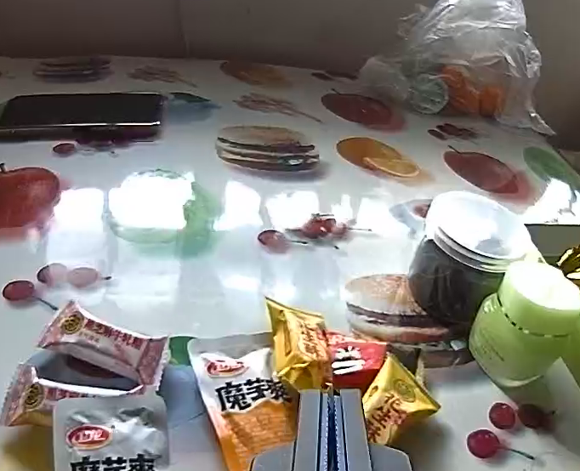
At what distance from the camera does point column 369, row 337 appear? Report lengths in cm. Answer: 30.5 cm
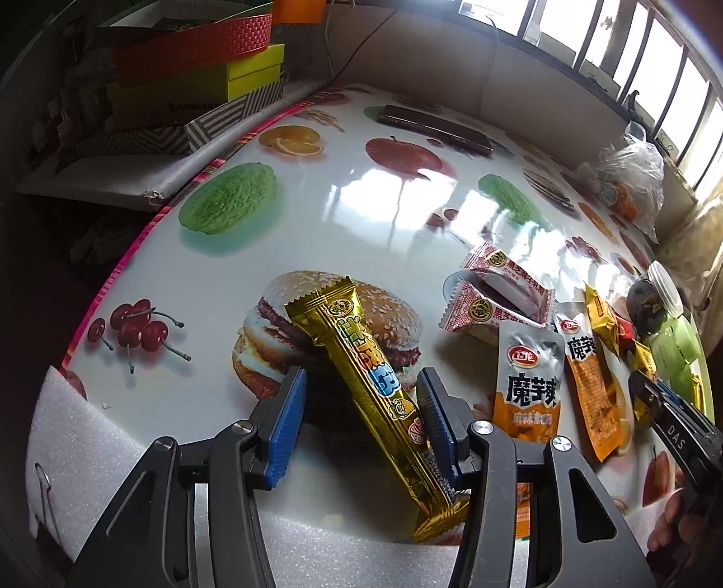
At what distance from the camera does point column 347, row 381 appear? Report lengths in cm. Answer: 11.3 cm
